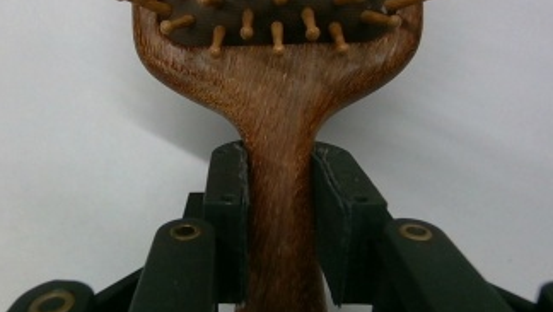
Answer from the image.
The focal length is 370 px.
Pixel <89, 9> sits 5.9 inches from the camera.
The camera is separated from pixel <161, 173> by 5.2 inches.
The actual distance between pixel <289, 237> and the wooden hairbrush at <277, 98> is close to 1.3 inches.
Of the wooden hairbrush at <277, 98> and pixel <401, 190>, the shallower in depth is the wooden hairbrush at <277, 98>.
